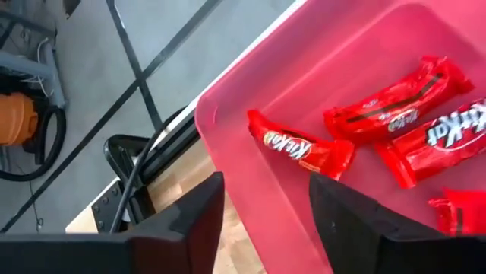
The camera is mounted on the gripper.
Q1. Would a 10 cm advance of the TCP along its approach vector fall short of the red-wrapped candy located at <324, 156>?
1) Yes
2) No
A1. 2

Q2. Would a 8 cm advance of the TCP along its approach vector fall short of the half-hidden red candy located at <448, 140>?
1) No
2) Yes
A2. 1

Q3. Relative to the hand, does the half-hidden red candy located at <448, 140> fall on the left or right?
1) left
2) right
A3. 2

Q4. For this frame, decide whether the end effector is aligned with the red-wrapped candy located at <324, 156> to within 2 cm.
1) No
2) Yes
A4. 1

